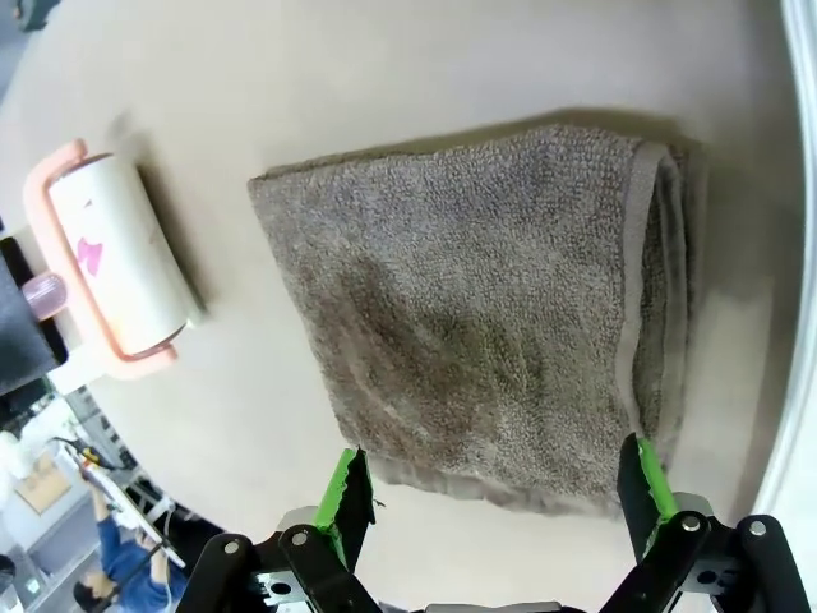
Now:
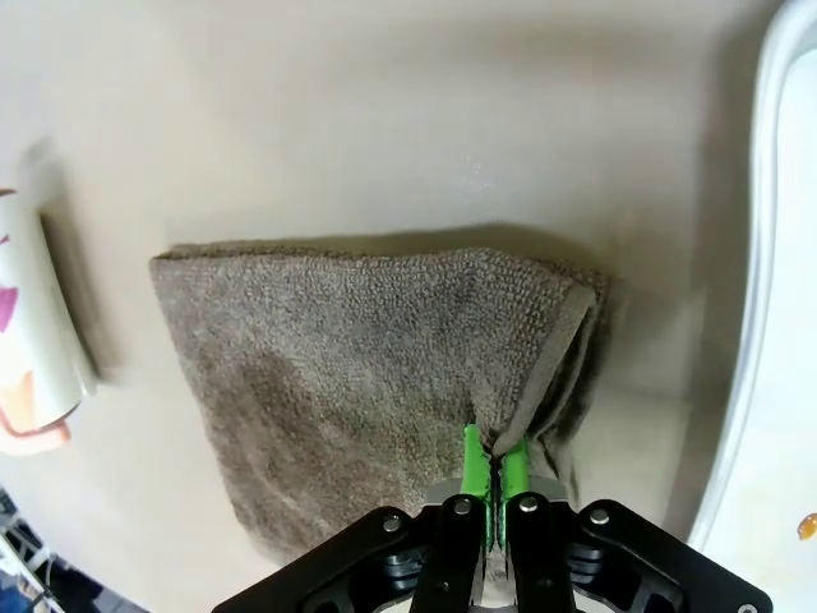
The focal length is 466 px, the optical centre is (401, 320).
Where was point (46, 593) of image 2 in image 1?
[164, 543]
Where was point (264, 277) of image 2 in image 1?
[352, 181]
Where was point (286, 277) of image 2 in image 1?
[371, 178]
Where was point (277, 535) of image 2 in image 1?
[379, 447]
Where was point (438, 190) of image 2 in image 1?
[512, 81]
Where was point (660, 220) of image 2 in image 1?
[734, 95]
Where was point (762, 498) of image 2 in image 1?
out of view
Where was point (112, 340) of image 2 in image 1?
[217, 271]
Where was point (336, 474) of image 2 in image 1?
[433, 379]
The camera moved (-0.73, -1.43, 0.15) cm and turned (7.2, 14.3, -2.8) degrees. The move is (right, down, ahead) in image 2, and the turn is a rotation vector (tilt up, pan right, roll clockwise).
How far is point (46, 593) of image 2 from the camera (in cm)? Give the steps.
Same point in image 1: (164, 543)
Lens distortion: too large to triangulate
Estimated depth ≈ 131.8 cm
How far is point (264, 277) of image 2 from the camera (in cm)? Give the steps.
Same point in image 1: (352, 181)
Lens distortion: small
Corrected for the turn = (352, 181) rotated by (-7.2, -14.3, 2.8) degrees = (238, 232)
Disparity in y = 232 − 277 = -45 px
Pixels from centre = 232 − 320 = -88 px
Depth = (focal length × move down − pixels from centre × move ahead) / disparity = (466 × (-1.43) − (-88) × 0.15) / (-45) = (-666.38 − (-13.2)) / (-45) = -653.18 / (-45) = 14.5 cm
